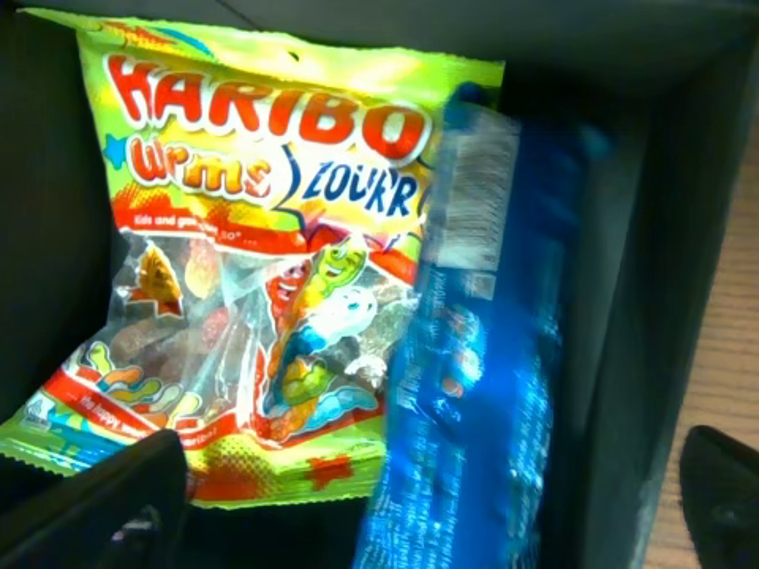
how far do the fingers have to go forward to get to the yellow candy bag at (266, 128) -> 8.7 cm
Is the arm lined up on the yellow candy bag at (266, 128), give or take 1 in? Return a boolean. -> false
